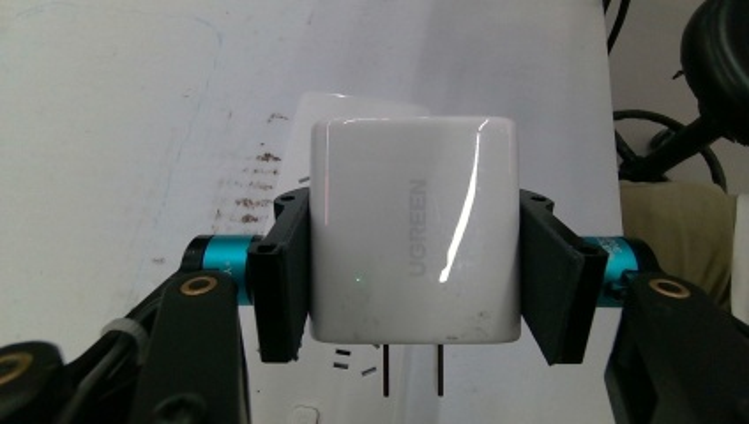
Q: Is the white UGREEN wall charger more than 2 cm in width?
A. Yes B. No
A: A. Yes
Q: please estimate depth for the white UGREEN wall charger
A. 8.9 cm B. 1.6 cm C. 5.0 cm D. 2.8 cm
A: A. 8.9 cm
